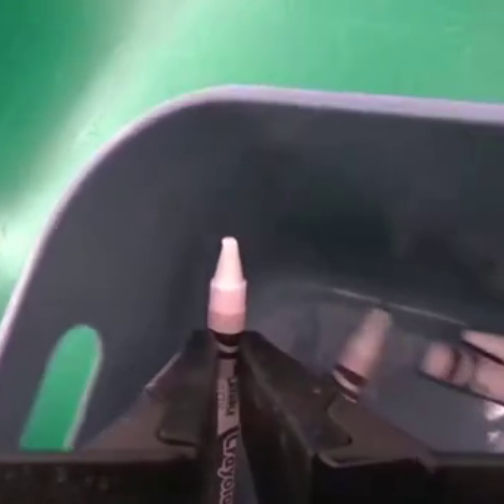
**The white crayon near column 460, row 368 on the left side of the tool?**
no

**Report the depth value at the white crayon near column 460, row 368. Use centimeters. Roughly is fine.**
Roughly 13 centimeters from the viewpoint.

